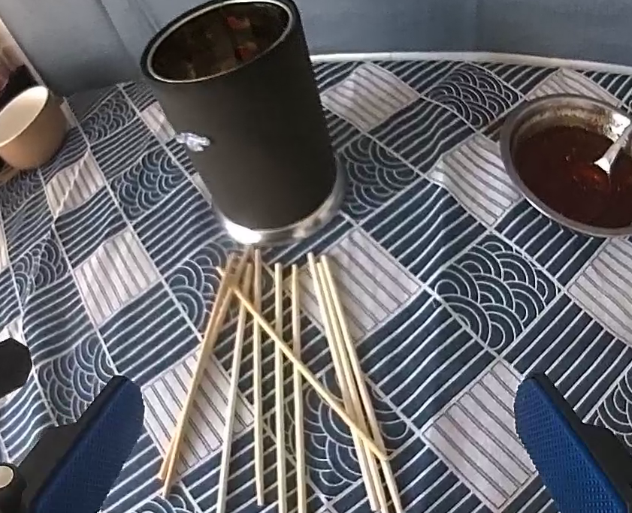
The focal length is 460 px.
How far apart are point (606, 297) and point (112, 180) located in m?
0.46

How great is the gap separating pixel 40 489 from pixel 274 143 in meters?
0.25

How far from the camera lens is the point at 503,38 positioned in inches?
15.81

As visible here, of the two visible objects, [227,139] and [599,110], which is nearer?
[227,139]

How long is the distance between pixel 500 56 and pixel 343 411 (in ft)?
1.24

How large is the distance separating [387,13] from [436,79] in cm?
8.3

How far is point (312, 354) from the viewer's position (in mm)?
314

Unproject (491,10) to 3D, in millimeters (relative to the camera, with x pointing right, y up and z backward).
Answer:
(167, 236, -375)

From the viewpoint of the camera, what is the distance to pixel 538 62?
0.41 metres

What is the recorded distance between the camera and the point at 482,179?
0.36 m

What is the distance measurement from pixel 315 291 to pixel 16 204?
393 mm

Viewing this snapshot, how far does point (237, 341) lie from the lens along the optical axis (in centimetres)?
32.5

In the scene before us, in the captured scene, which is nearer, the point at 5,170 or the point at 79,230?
the point at 79,230

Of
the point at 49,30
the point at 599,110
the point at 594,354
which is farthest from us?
the point at 49,30

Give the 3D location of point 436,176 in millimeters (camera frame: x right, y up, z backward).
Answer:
(99, 66, -365)

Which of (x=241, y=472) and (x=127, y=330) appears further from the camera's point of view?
(x=127, y=330)

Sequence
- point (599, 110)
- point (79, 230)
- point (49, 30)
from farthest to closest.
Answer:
1. point (49, 30)
2. point (79, 230)
3. point (599, 110)

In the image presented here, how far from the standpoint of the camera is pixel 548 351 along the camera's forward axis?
0.912 feet

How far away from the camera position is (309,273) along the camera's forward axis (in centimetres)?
34.6

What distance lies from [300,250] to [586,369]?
22.9 centimetres

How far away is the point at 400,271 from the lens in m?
0.33

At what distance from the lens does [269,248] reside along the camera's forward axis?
366 mm

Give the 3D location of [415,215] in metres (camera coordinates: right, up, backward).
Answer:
(0.077, 0.032, -0.354)
